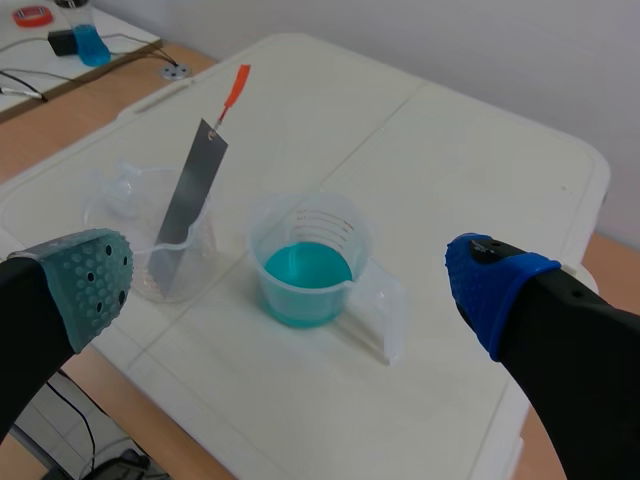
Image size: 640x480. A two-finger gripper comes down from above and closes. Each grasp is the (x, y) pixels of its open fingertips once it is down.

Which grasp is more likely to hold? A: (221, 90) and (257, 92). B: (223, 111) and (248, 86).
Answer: A

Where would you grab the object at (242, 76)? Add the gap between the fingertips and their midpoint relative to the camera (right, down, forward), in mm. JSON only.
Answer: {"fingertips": [[226, 90], [250, 93]], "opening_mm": 33, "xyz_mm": [-119, -199, 533]}

